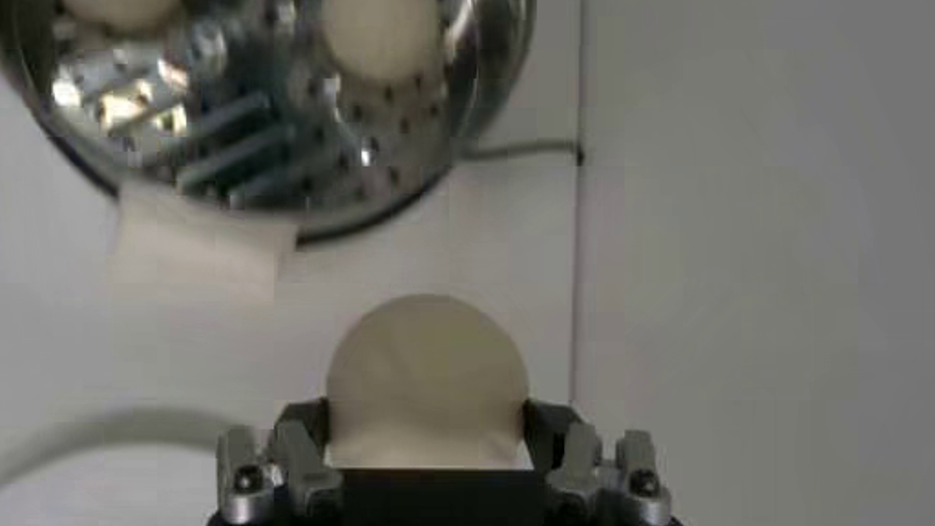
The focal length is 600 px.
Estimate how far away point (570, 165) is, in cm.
57.9
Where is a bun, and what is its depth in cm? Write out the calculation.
Location: (424, 377)
Endpoints: (327, 380), (528, 380)
Apparent size = 528 - 327 = 201 px
Physical size ≈ 7.8 cm
Depth = focal length · physical size / apparent size = 600 · 7.8 / 201 = 23.3 cm
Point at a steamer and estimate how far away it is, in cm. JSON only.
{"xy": [490, 6], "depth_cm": 36.0}
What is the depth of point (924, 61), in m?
0.28
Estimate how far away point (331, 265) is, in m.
0.51
